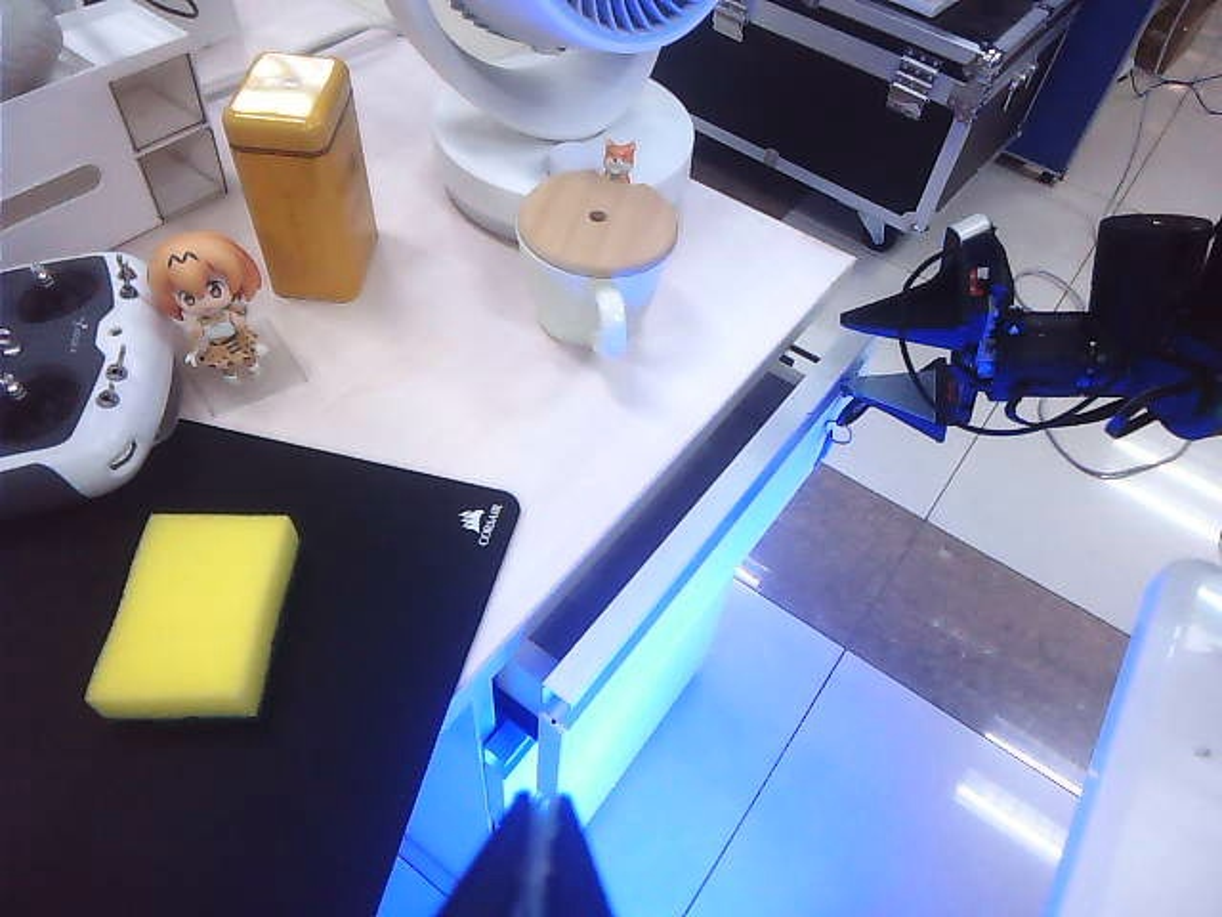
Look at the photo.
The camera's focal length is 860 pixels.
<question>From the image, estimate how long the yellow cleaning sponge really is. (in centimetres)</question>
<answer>Approx. 10.1 cm.</answer>
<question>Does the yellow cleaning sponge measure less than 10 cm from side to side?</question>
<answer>Yes.</answer>
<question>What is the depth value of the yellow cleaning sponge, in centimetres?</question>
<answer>Approx. 40.1 cm.</answer>
